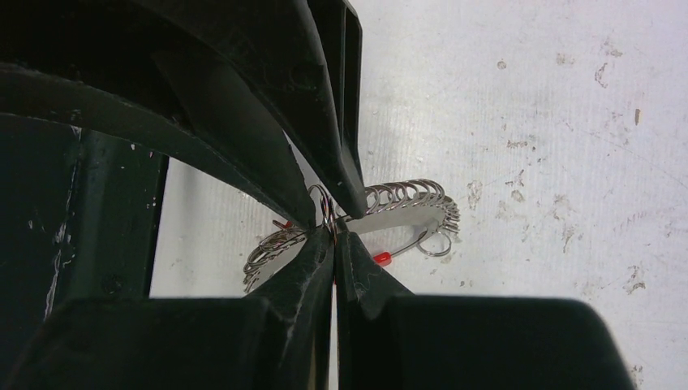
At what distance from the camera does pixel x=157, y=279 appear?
Roughly 25.1 cm
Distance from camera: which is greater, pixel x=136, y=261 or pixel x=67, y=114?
Pixel x=136, y=261
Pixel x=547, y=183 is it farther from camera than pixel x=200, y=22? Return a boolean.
True
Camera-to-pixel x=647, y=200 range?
Roughly 26.0 cm
